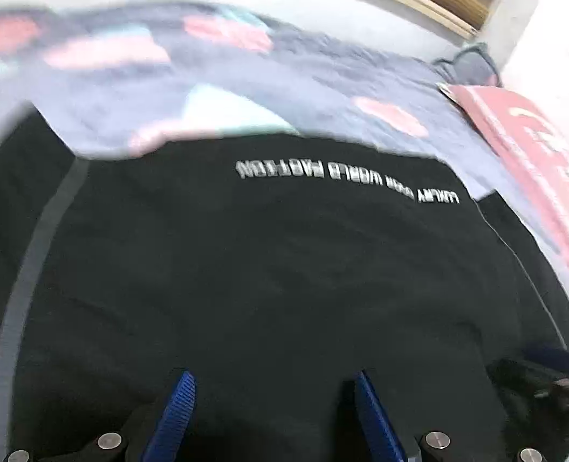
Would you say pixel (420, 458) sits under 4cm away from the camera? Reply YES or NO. NO.
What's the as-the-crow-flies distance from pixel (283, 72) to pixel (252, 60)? 7.3cm.
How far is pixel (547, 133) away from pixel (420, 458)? 97.8cm.
